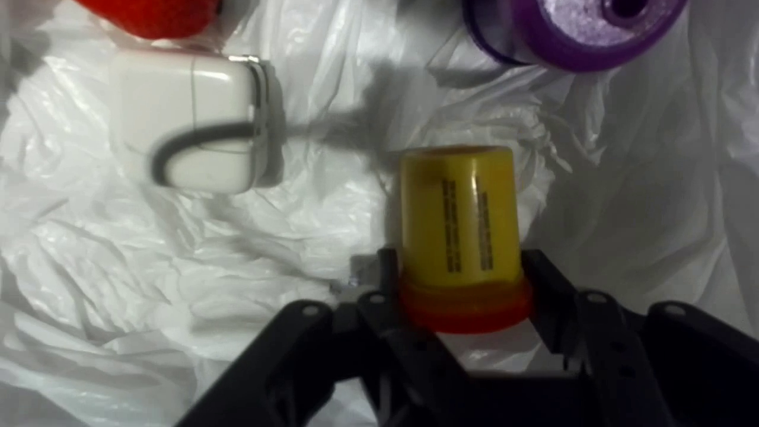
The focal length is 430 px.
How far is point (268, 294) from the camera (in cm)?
18.8
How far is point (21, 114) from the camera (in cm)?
16.1
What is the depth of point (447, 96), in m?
0.162
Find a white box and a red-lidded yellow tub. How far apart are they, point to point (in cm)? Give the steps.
White box: pixel (219, 89), depth ≈ 13.5 cm
Red-lidded yellow tub: pixel (462, 220), depth ≈ 13.4 cm
Gap across the image ≈ 8.5 cm
Depth gap = 13.5 - 13.4 = 0.1 cm
Distance = sqrt(gap across the image^2 + depth gap^2) = sqrt(8.5^2 + 0.1^2) = 8.5 cm
